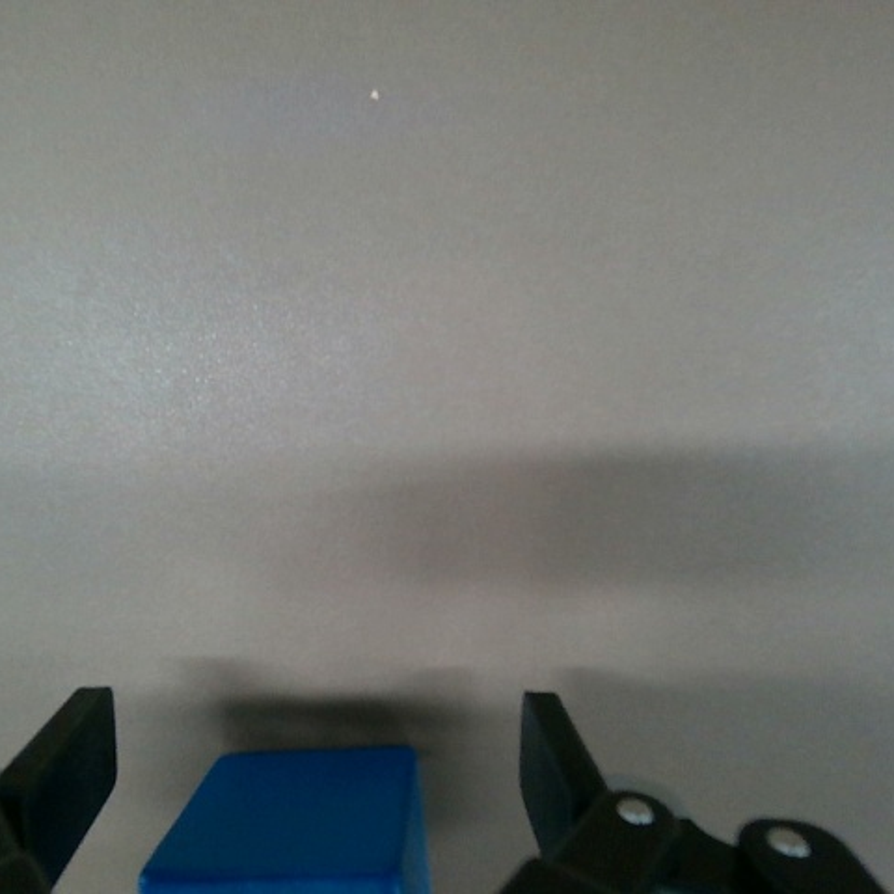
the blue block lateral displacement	Left: 0.9 cm.
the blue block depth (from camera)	14.2 cm.
